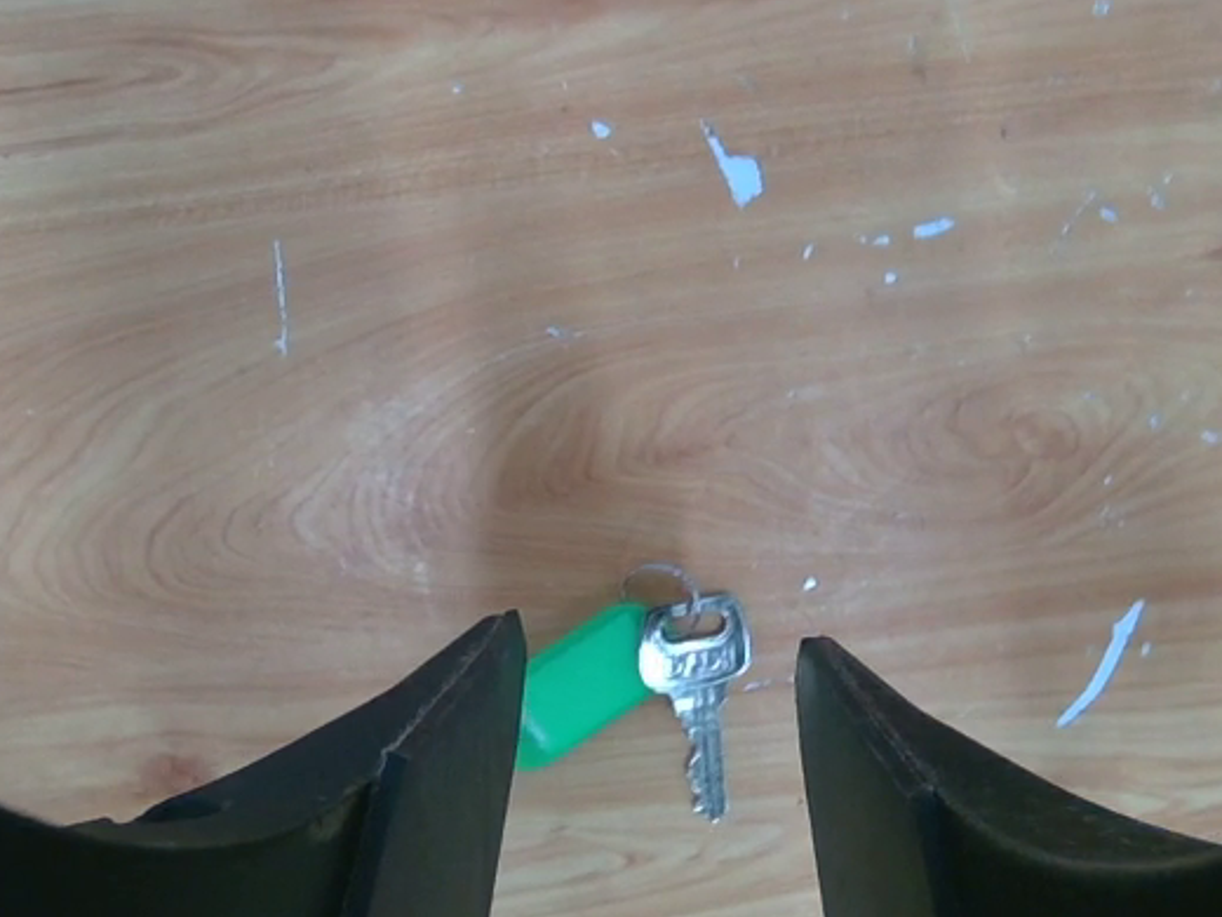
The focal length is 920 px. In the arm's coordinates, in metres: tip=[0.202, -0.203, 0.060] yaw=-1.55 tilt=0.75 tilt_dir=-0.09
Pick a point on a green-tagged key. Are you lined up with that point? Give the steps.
Green-tagged key: pixel (583, 683)
Spot straight below the gripper: (633, 595)
Gap right in the image ≈ -0.010 m
Gap up in the image ≈ -0.018 m
Image right, in the arm's axes = (cos(yaw), sin(yaw)) = (cos(-1.55), sin(-1.55)) = (0.021, -1.000)
Image up, in the arm's axes = (-sin(yaw), cos(yaw)) = (1.000, 0.021)
Move = gap right × image right + gap up × image up = -0.010 × (0.021, -1.000) + (-0.018) × (1.000, 0.021) = (-0.018, 0.010) m
New position = tip + move = (0.202, -0.203) + (-0.018, 0.010) = (0.184, -0.193) m
Distance to move = √((-0.018)² + 0.010²) = 0.021 m
Lined up (within 0.02 m)? 0.021 ≥ 0.02, so no
